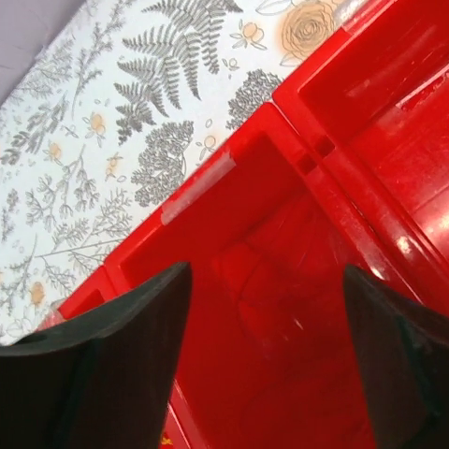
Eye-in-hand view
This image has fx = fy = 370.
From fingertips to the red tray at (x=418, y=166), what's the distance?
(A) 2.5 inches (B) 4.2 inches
B
